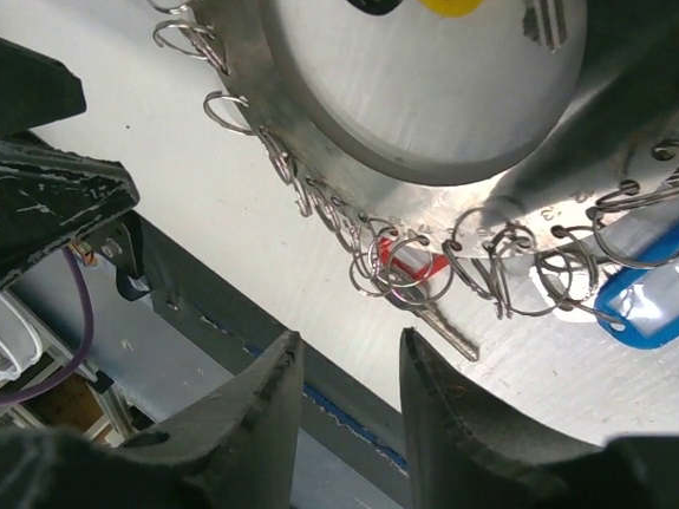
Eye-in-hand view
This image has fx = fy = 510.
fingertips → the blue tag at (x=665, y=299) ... 3.4 inches
